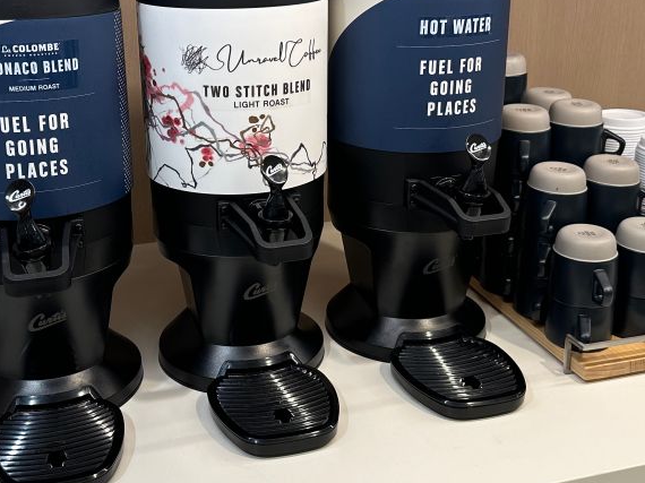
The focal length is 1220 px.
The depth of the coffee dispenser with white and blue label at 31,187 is 1117 mm.
